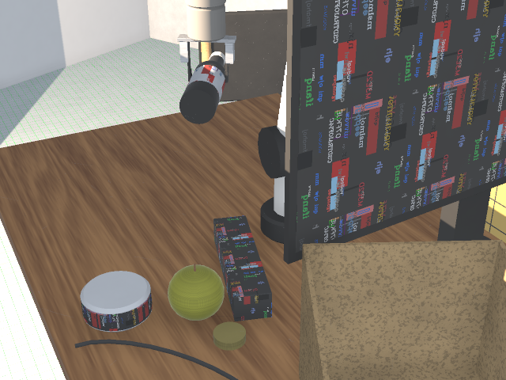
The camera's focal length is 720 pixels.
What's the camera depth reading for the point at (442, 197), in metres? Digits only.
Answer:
0.824
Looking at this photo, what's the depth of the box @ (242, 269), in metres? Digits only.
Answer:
0.913
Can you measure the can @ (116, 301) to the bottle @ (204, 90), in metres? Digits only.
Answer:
0.427
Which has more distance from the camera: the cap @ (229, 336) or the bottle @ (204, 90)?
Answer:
bottle
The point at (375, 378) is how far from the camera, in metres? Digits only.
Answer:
0.790
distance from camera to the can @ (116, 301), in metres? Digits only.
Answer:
0.861
